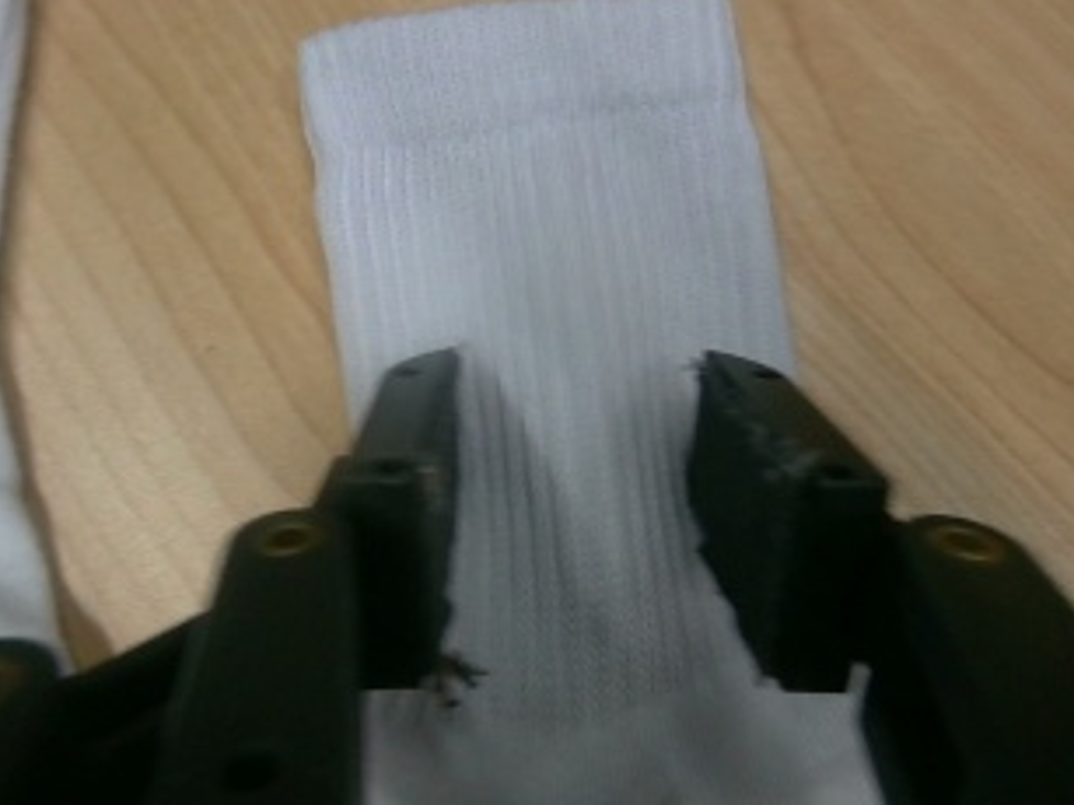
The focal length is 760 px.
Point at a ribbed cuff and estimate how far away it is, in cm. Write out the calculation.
Pixel: (463, 71)
Edges: (306, 94), (732, 32)
Apparent span = √((732 − 306)² + (94 − 32)²) = 430 px
Physical span ≈ 7.3 cm
Distance = focal length × physical span ÷ apparent span = 760 × 7.3 ÷ 430 = 12.9 cm
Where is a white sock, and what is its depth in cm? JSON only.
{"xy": [547, 218], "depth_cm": 12.2}
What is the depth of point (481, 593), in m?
0.108
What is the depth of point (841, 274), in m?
0.120
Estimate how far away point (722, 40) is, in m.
0.129
